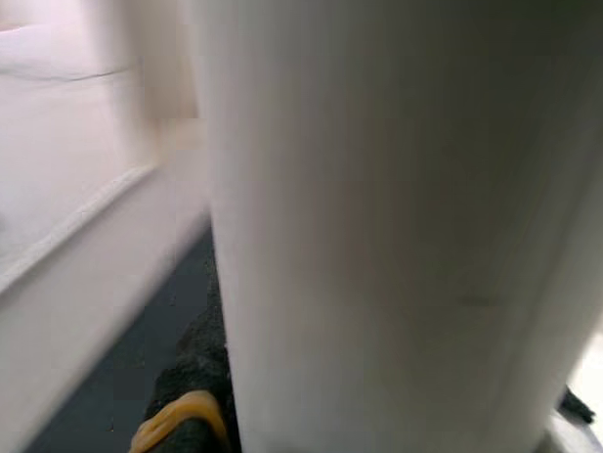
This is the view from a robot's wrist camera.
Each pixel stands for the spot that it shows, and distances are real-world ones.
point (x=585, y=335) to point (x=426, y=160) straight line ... 0.04 metres
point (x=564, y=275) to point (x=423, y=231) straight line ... 0.02 metres
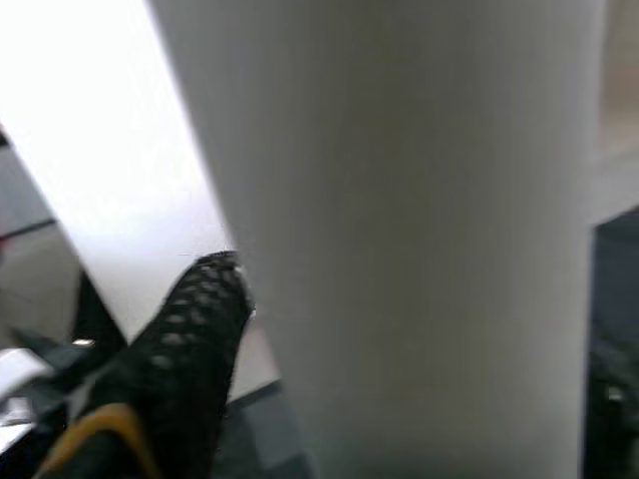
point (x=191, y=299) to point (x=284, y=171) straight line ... 0.04 metres
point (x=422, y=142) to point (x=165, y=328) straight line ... 0.05 metres
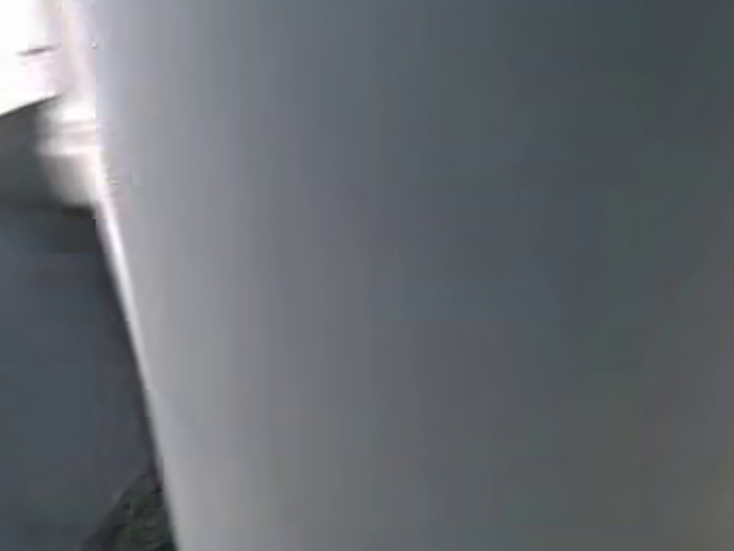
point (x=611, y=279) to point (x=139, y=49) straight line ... 0.03 metres
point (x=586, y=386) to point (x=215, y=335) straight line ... 0.02 metres
